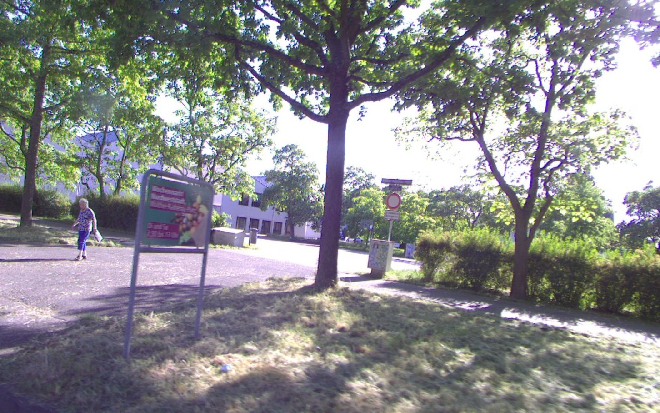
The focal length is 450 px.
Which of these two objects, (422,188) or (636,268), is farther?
(422,188)

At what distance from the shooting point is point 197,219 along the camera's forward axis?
180 inches

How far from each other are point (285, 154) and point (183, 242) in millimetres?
57717

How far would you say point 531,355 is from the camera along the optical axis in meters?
6.14

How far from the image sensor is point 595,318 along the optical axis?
1214 cm

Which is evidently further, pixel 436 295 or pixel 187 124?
pixel 187 124

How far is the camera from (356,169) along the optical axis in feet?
243

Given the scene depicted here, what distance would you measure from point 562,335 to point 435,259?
7.52m

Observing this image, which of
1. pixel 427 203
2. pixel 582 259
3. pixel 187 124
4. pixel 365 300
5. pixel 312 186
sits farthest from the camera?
pixel 427 203

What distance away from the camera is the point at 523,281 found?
1433cm

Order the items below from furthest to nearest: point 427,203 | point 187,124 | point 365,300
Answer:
point 427,203 → point 187,124 → point 365,300

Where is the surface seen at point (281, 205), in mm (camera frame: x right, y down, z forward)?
(-6453, -81, 59000)

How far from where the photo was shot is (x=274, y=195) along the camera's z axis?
6100 centimetres

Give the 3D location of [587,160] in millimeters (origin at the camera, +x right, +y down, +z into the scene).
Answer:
(7185, -1204, 13356)

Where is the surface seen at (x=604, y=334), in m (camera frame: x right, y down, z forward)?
(5.43, 2.47, 9.26)

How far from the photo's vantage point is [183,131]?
69.9 feet

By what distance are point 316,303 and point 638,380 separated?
461 centimetres

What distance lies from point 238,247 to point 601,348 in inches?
638

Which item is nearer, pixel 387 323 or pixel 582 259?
pixel 387 323

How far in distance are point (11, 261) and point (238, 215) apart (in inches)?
2193

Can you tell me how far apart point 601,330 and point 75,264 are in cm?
1237

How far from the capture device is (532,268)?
14.5 m

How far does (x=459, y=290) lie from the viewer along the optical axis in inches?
582
